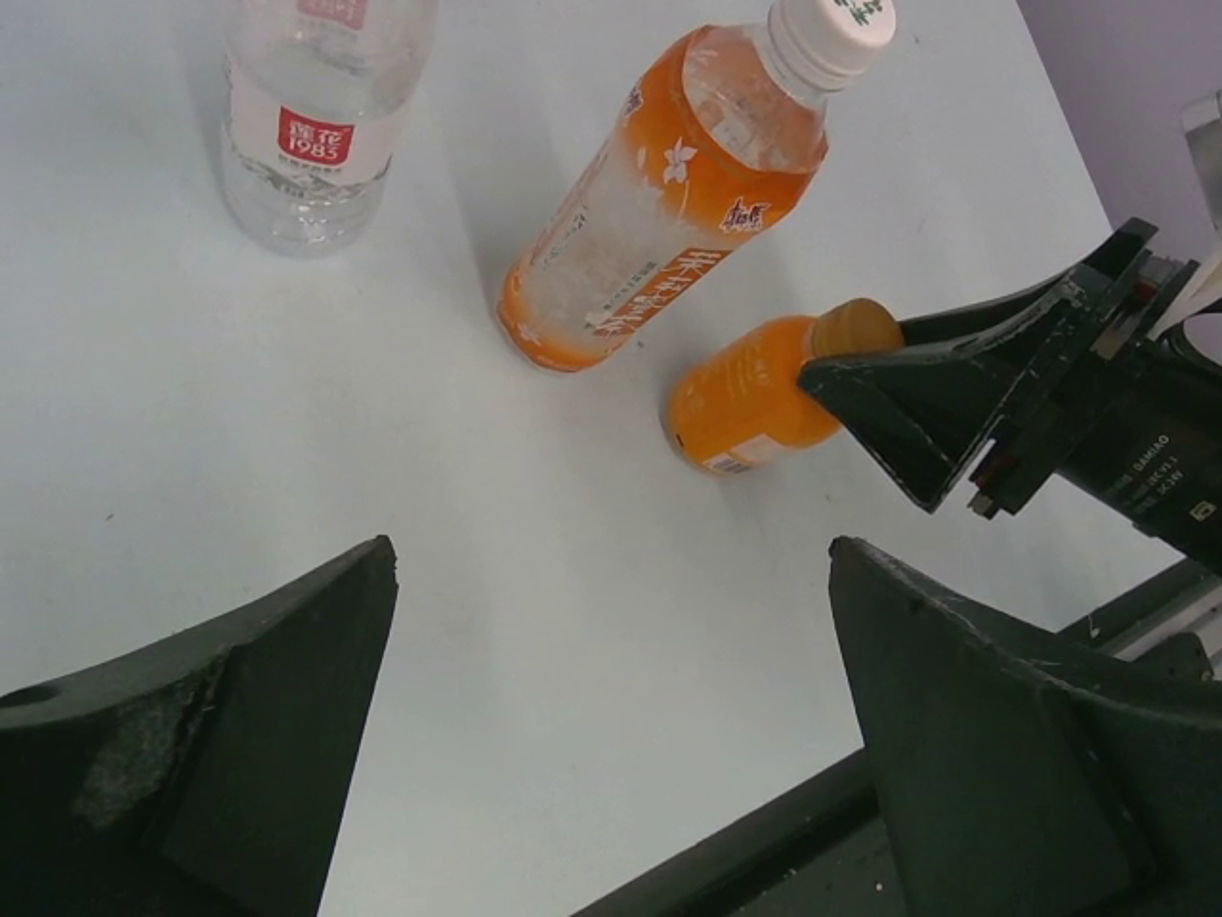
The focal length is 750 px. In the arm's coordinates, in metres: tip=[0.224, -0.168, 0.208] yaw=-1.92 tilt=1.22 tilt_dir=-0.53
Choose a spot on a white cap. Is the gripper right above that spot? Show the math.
White cap: pixel (829, 39)
Spot straight below the gripper: (416, 629)
Gap right in the image ≈ 0.056 m
Gap up in the image ≈ 0.136 m
Image right, in the arm's axes = (cos(yaw), sin(yaw)) = (cos(-1.92), sin(-1.92)) = (-0.342, -0.940)
Image up, in the arm's axes = (-sin(yaw), cos(yaw)) = (0.940, -0.342)
Move = gap right * image right + gap up * image up = 0.056 * (-0.342, -0.940) + 0.136 * (0.940, -0.342) = (0.109, -0.099) m
New position = tip + move = (0.224, -0.168) + (0.109, -0.099) = (0.333, -0.267) m
Length of the move = sqrt(0.109^2 + (-0.099)^2) = 0.147 m
Lined up (within 0.02 m)? 0.147 >= 0.02, so no
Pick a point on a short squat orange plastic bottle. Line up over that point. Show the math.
Short squat orange plastic bottle: pixel (739, 411)
Spot straight below the gripper: (416, 629)
Gap right in the image ≈ 0.132 m
Gap up in the image ≈ 0.099 m
Image right, in the arm's axes = (cos(yaw), sin(yaw)) = (cos(-1.92), sin(-1.92)) = (-0.342, -0.940)
Image up, in the arm's axes = (-sin(yaw), cos(yaw)) = (0.940, -0.342)
Move = gap right * image right + gap up * image up = 0.132 * (-0.342, -0.940) + 0.099 * (0.940, -0.342) = (0.048, -0.158) m
New position = tip + move = (0.224, -0.168) + (0.048, -0.158) = (0.272, -0.326) m
Length of the move = sqrt(0.048^2 + (-0.158)^2) = 0.165 m
Lined up already (within 0.02 m)? 0.165 >= 0.02, so no
